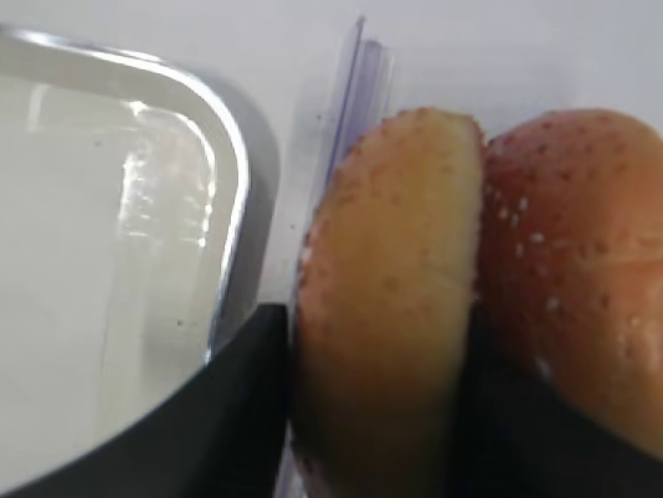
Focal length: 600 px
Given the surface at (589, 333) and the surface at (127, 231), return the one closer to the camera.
the surface at (589, 333)
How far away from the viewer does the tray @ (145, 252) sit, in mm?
around 180 millimeters
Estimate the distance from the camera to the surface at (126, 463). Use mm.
around 68 millimeters
